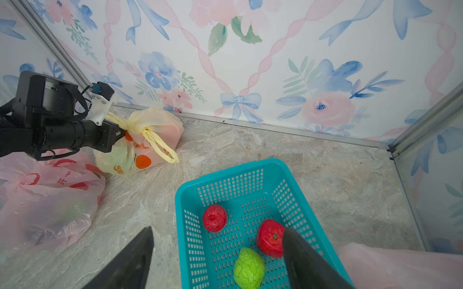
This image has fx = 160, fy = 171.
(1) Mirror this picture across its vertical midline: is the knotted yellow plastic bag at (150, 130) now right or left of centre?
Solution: right
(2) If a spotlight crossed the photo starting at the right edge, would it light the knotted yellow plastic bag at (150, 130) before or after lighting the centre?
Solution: after
